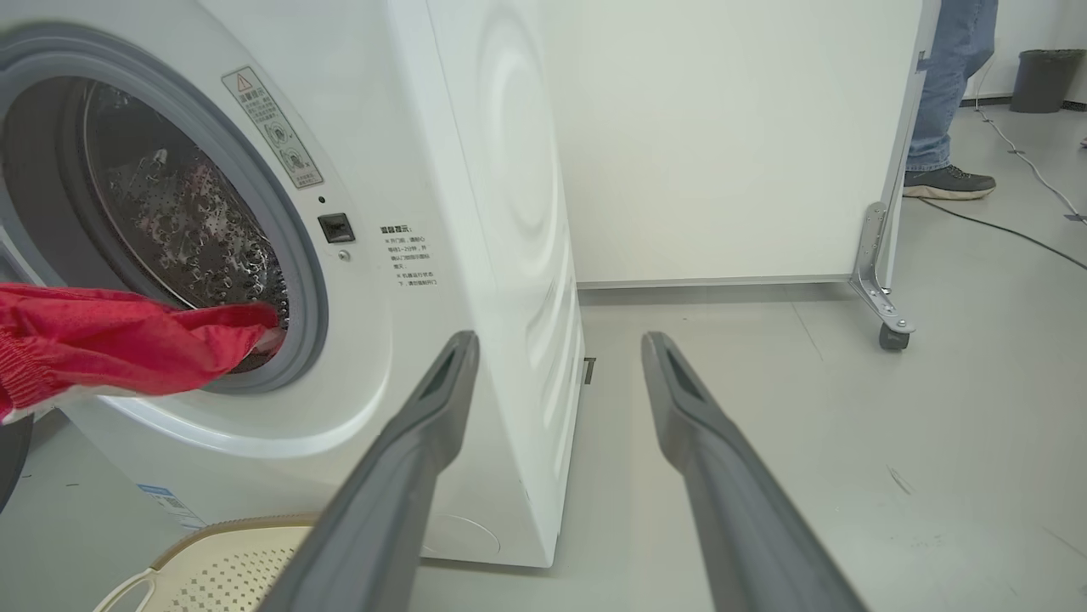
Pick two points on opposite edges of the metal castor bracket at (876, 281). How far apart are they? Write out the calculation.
Physical size ~ 25.5 cm
Edge pixels: (863, 222), (892, 350)
Size in the image = sqrt((892 - 863)**2 + (350 - 222)**2) = 131 px
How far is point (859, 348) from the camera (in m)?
0.773
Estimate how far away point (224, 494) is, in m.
0.530
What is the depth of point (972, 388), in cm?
64.9
